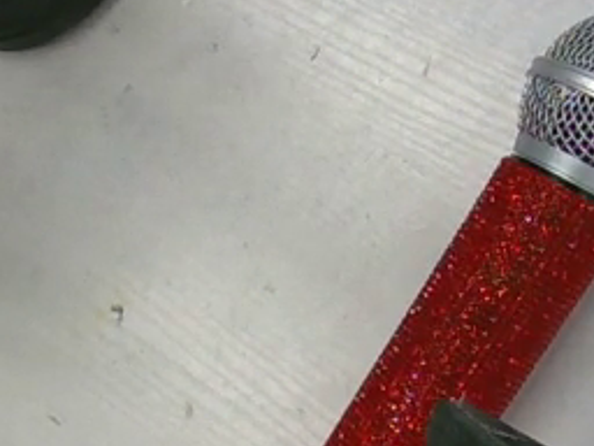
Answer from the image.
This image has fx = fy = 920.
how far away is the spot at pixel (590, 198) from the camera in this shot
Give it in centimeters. The z-distance from the camera to the spot at pixel (590, 198) is 25.0 cm.
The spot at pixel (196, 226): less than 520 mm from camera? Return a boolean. true
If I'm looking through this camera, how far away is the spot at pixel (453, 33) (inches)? The spot at pixel (453, 33) has a depth from the camera of 12.0 in.
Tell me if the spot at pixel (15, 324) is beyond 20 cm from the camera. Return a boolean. true
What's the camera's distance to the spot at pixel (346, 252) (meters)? From the viewpoint of this photo, the spot at pixel (346, 252) is 0.309 m away.
